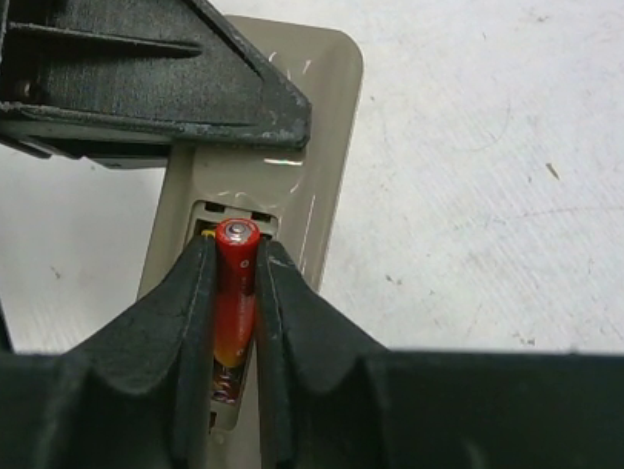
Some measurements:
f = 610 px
Please tell me the depth of the red-orange battery at x=235, y=282 as seen from the camera. Use a full sentence. The depth of the red-orange battery at x=235, y=282 is 5.6 inches.
what is distance of the remote control at x=334, y=105 to the camera
Use a full sentence. Relative to the camera, the remote control at x=334, y=105 sits at a depth of 6.3 inches.
Check if the point at x=131, y=73 is closer to camera than the point at x=581, y=20. (yes/no) Yes.
